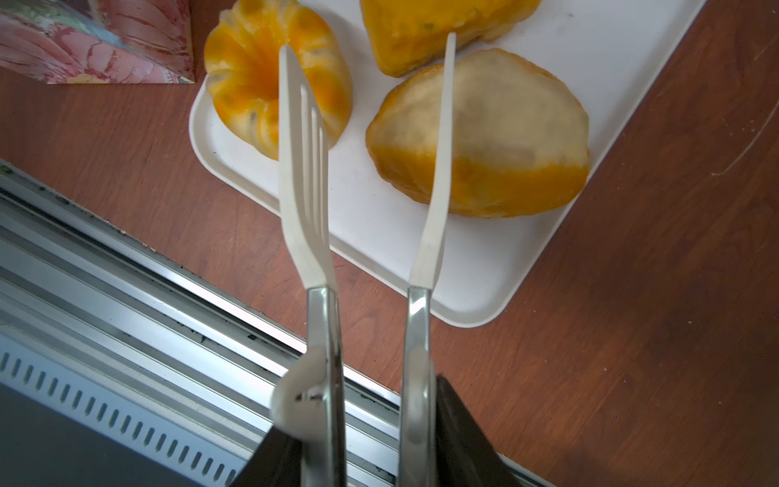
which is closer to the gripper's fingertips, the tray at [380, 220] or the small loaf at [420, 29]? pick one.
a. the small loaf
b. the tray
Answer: b
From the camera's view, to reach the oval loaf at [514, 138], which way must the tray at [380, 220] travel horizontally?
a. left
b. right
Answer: b
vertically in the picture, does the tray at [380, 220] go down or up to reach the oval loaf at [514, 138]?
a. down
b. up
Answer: b
